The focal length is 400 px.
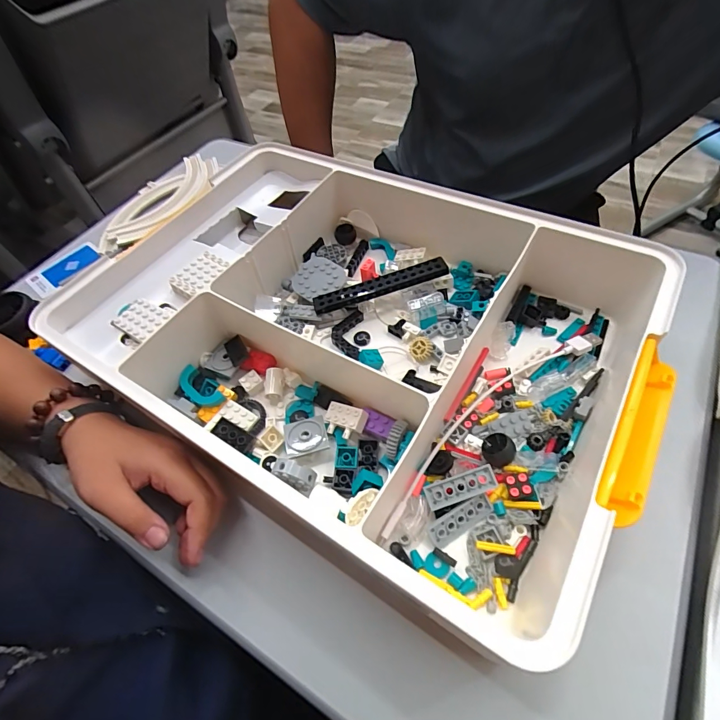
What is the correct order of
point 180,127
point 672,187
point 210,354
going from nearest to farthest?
point 210,354, point 180,127, point 672,187

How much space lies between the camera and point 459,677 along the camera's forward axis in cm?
23.6

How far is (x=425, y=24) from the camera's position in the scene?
1.762ft

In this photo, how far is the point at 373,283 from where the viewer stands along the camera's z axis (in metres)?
0.369

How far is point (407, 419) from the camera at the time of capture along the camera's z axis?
0.292m

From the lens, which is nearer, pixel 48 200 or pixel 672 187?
pixel 48 200

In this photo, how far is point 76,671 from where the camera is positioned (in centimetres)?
18.3

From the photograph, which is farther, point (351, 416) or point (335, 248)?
point (335, 248)

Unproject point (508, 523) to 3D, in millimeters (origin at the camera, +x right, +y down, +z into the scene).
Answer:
(97, 107, 263)

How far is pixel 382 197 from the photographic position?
404 millimetres

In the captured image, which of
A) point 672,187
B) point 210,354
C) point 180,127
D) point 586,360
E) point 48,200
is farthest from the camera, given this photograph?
point 672,187

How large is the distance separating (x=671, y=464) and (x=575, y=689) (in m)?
0.163

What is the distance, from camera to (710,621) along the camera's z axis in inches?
9.31

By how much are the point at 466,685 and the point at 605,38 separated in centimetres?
66.3

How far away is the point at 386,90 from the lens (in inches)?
87.56

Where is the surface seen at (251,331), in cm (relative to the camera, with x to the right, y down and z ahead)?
(-9.7, -2.5, 36.0)

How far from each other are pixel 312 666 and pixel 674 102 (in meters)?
0.714

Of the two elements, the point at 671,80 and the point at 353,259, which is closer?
the point at 353,259

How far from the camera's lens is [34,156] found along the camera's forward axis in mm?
887

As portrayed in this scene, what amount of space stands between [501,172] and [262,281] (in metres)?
0.434

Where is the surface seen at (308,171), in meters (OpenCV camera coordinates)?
(-0.056, -0.204, 0.434)

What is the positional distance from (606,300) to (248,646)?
379mm

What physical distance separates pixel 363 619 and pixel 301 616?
0.132 feet
